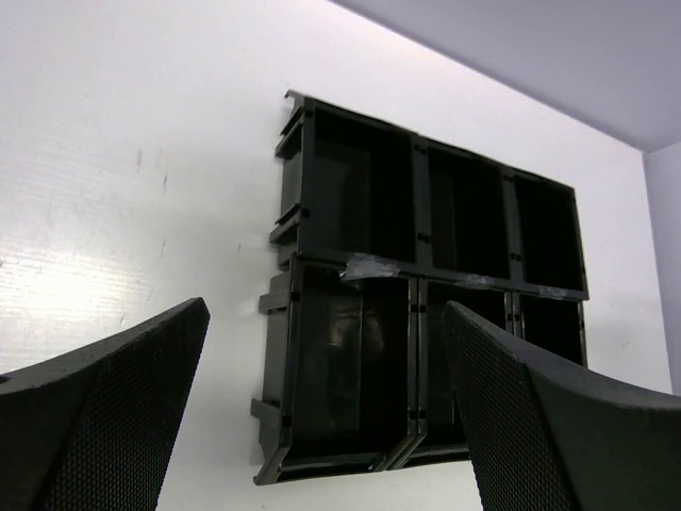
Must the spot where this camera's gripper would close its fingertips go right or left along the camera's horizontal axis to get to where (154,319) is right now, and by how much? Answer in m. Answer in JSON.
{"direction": "left", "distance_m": 0.048}

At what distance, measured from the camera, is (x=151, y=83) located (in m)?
0.371

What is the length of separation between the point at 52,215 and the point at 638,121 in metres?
0.835

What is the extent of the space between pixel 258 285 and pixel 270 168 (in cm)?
11.7

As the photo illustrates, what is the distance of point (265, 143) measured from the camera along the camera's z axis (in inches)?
16.27

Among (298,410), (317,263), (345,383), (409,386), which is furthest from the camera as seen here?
(345,383)

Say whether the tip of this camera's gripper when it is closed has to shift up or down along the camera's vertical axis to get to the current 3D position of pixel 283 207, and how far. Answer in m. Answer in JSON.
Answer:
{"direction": "up", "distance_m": 0.066}

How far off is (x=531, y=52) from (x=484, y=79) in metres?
0.066

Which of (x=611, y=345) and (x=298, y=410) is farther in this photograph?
(x=611, y=345)

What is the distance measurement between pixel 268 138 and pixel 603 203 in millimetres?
565

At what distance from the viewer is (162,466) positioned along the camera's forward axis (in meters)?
0.116

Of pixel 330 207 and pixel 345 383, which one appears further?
pixel 330 207

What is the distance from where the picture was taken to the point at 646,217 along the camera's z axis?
2.384 ft

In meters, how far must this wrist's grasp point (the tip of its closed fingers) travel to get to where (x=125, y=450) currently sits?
0.074

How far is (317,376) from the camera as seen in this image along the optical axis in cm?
39.1

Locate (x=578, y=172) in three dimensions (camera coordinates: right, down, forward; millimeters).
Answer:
(379, -135, 654)

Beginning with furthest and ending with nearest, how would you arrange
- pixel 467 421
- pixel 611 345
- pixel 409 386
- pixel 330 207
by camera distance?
1. pixel 611 345
2. pixel 330 207
3. pixel 409 386
4. pixel 467 421

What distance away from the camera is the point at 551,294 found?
17.39 inches

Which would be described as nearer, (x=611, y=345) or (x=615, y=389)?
(x=615, y=389)

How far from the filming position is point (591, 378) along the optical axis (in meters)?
0.084

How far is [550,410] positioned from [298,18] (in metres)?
0.488

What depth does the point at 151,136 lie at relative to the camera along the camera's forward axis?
36.3cm

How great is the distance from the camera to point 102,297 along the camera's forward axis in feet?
1.061

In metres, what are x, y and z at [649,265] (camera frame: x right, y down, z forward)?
(0.531, 0.013, 0.703)

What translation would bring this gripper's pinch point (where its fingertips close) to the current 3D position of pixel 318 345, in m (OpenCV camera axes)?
(-0.014, 0.065, 0.248)

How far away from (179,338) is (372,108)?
41.9 centimetres

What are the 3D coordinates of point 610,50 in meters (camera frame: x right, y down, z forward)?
(0.357, -0.273, 0.542)
